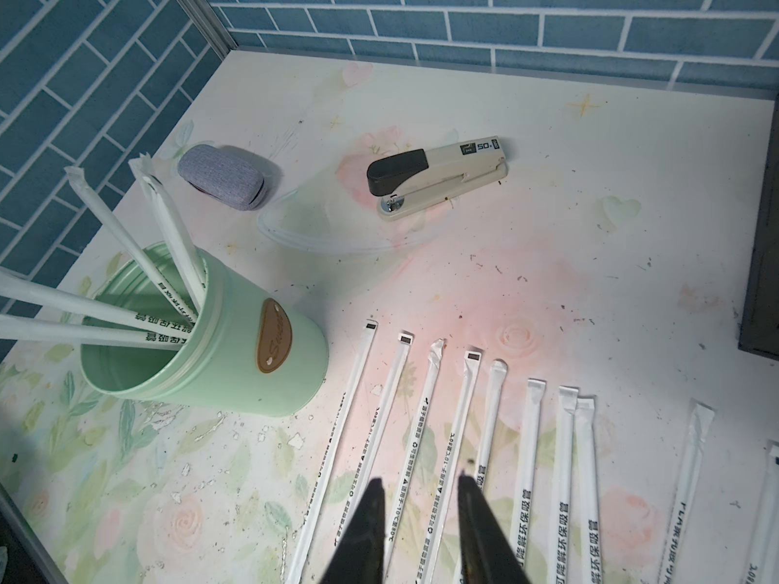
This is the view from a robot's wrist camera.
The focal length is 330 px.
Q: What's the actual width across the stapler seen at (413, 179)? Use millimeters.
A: About 56 millimeters, judging by the image.
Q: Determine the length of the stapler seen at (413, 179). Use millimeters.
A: Maybe 145 millimeters.
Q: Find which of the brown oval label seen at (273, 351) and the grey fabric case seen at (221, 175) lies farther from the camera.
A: The grey fabric case is deeper.
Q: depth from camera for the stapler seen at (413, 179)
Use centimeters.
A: It's about 35.1 centimeters away.
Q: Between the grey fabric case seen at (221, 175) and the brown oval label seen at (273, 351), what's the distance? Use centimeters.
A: About 31.2 centimeters apart.
